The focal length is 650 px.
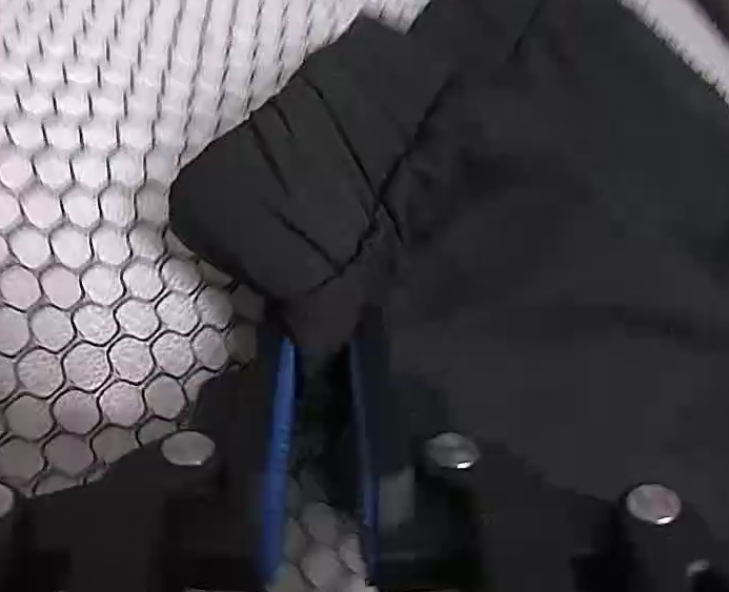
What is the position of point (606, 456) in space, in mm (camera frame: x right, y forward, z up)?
(75, 191, -53)

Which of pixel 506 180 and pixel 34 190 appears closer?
pixel 34 190

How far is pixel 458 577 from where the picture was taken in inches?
3.01

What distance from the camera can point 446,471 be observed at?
0.084 meters

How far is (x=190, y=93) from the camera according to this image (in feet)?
0.595

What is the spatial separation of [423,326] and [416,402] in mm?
69

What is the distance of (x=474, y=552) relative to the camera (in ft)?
0.236

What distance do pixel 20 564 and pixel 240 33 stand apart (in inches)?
7.19

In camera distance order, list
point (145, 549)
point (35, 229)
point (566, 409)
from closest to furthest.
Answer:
point (145, 549), point (35, 229), point (566, 409)

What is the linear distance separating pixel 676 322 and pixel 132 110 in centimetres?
19.5

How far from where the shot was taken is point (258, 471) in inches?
3.34

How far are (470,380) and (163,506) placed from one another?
0.112m

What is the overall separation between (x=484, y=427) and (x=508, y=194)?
69 mm

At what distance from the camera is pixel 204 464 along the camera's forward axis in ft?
0.269

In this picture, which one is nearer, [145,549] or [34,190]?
[145,549]

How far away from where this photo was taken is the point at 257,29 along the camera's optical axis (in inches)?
8.07

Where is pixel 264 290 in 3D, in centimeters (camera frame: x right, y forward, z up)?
(-2.2, 14.5, 0.1)

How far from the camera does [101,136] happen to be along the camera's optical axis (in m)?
0.161

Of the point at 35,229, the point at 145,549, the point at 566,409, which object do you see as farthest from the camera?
the point at 566,409

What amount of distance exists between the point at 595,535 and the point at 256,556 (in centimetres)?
4.0

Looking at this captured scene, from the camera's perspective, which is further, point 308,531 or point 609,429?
point 609,429

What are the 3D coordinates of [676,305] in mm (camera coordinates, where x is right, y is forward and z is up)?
(113, 218, -8)

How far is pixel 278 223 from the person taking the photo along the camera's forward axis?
0.148m
